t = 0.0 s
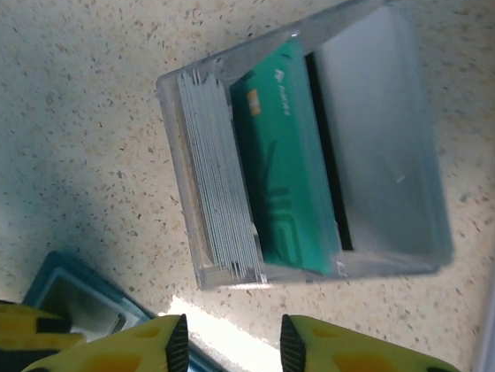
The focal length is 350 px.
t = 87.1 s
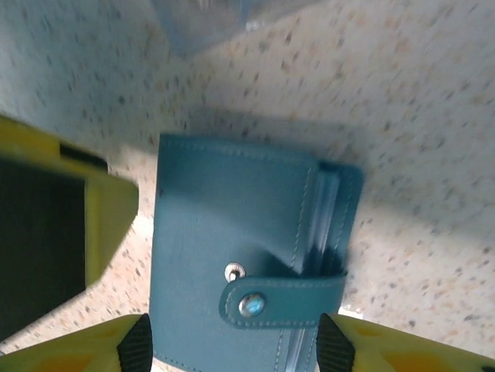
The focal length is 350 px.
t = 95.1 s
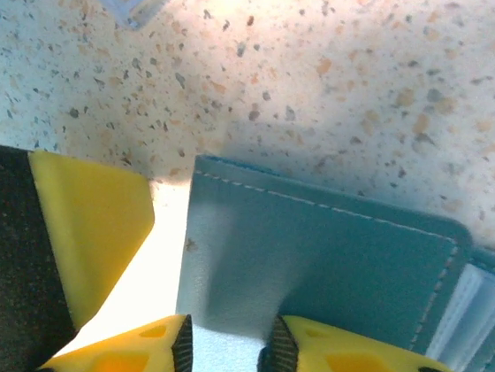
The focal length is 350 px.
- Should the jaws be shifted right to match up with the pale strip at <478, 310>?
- Yes
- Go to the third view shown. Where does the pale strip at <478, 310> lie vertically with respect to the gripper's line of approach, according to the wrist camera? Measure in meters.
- Up: 0.010m
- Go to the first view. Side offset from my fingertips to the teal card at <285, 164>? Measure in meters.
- Right: 0.022m
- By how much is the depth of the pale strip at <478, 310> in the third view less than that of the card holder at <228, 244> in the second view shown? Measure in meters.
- 0.053m
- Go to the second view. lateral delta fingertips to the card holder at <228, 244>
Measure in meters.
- Left: 0.002m
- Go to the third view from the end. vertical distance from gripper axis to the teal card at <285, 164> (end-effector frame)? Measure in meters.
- Up: 0.023m
